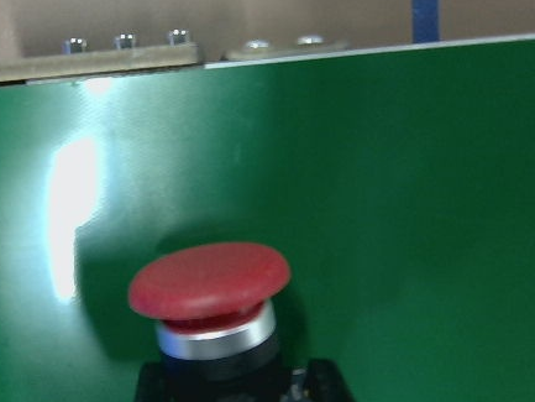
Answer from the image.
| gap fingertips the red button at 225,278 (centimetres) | 4.3 |
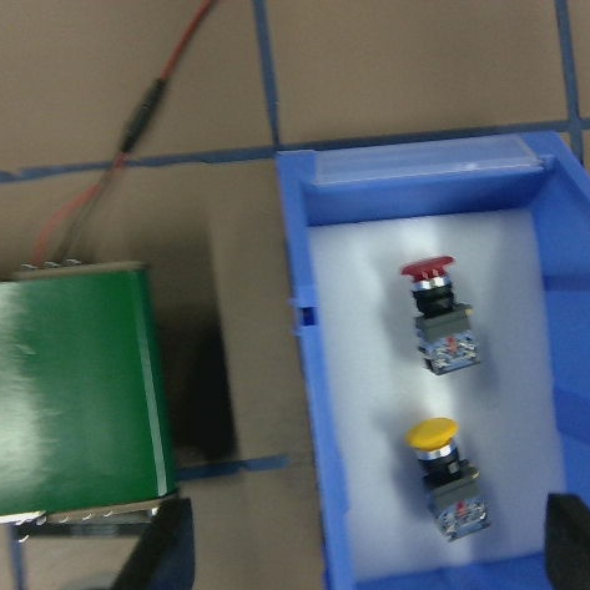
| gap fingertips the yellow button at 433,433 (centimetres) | 25.0 |
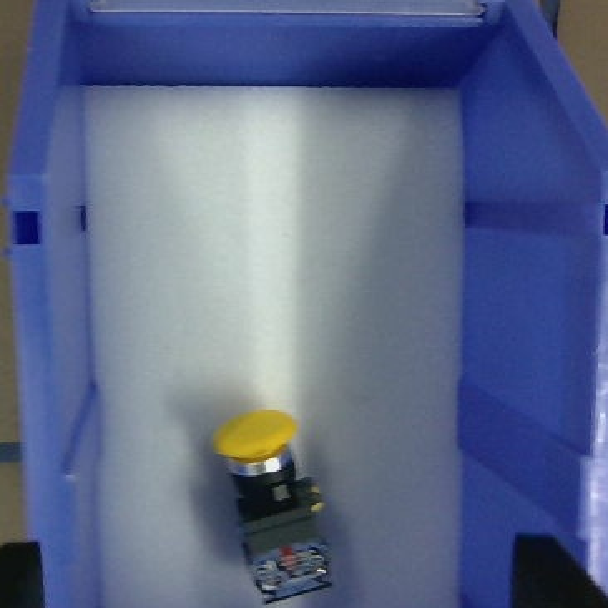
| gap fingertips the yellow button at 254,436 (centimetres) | 17.8 |
